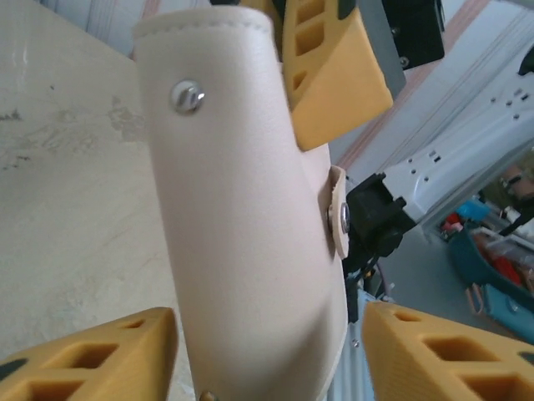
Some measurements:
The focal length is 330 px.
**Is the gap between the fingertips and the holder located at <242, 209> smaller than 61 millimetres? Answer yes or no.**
yes

